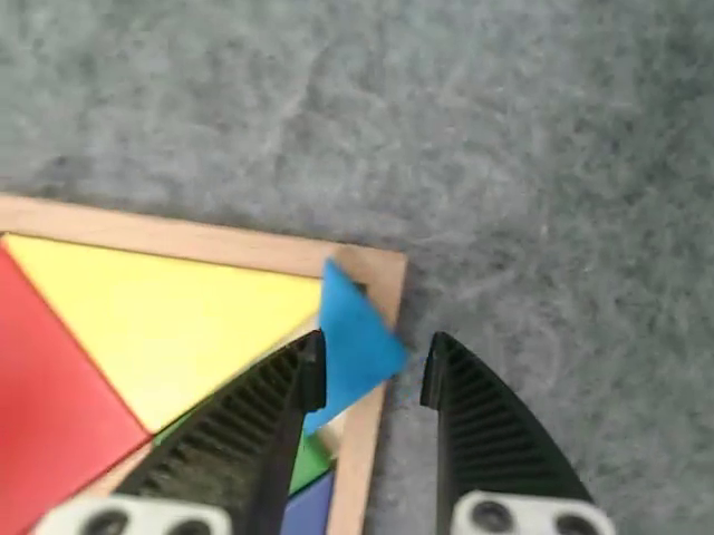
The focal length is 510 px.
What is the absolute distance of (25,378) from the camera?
0.145 m

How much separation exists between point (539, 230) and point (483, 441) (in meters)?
0.074

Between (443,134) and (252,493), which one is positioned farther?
(443,134)

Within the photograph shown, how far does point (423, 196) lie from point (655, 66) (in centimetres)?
7.2

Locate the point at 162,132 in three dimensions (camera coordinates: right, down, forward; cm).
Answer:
(-5.5, -3.7, 14.6)

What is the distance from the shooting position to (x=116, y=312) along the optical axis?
0.144m

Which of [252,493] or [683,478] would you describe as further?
[683,478]

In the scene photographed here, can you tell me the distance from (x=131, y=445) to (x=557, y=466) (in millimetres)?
115

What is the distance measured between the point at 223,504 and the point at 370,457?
7.9 centimetres

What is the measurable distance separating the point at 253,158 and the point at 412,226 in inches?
1.96

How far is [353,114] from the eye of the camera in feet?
0.472

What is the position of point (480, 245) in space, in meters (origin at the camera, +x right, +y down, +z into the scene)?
(0.037, -0.005, 0.146)

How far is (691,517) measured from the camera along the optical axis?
0.150 metres

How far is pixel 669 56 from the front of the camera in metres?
0.139

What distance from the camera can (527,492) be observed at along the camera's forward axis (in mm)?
79

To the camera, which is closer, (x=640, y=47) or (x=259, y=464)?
(x=259, y=464)

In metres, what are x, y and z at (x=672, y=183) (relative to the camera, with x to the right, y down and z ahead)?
(0.089, -0.022, 0.142)

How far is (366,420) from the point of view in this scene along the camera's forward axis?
5.83 inches

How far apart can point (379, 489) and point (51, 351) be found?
0.104 m

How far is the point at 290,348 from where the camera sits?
4.54 inches

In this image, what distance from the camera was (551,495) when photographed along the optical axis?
0.079 metres
